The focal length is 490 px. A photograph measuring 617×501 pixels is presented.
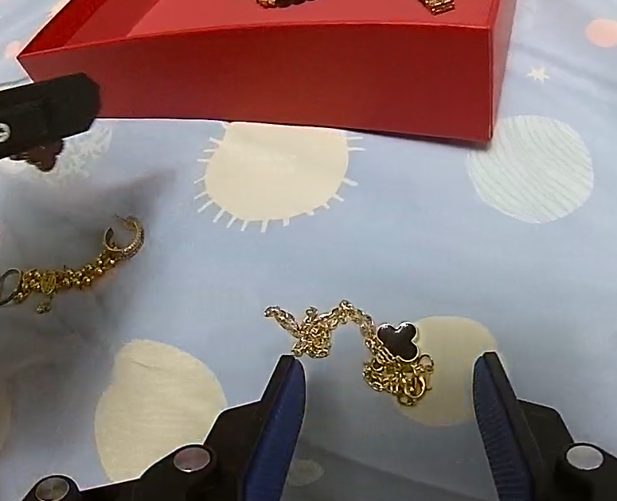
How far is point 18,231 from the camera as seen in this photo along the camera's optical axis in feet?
0.701

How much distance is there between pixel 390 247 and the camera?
0.155 metres

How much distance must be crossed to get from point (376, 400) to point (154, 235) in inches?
4.20

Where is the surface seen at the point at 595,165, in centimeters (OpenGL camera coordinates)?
(10.0, 3.0, -14.8)

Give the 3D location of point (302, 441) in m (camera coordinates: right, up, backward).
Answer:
(-0.003, -0.054, -0.131)

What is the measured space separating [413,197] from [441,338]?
51 millimetres

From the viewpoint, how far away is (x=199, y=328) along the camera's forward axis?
159 mm

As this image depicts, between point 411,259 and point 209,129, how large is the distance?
0.360ft

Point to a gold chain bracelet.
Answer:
(64, 276)

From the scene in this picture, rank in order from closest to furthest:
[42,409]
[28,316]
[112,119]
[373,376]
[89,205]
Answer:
1. [373,376]
2. [42,409]
3. [28,316]
4. [89,205]
5. [112,119]

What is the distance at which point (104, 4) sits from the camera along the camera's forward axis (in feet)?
0.854

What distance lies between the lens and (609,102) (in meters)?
0.160

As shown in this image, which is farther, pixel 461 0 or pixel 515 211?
pixel 461 0

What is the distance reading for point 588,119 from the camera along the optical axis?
159 mm

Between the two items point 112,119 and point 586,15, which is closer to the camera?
point 586,15

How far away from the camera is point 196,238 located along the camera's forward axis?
0.587ft

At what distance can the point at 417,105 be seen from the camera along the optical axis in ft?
0.518

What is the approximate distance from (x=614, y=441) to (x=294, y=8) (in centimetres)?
24.9
